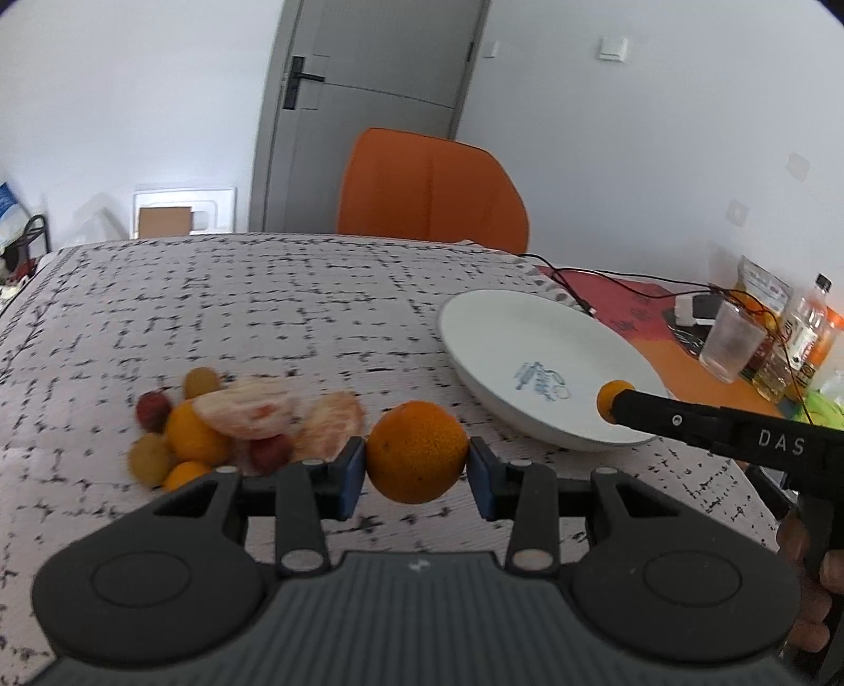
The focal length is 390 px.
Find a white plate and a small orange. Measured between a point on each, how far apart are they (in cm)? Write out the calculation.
White plate: at (534, 360), depth ≈ 34.3 cm
Small orange: at (417, 446), depth ≈ 13.0 cm
Offset across the image ≈ 10.7 cm
Depth offset = 34.3 - 13.0 = 21.3 cm
Distance = √(offset across the image² + depth offset²) = √(10.7² + 21.3²) = 23.8 cm
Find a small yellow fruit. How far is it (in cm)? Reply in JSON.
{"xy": [200, 382], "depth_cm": 20.6}
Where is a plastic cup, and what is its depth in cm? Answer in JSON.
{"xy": [737, 334], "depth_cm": 41.7}
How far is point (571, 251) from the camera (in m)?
1.126
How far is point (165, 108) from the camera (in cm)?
108.7
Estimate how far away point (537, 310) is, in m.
0.375
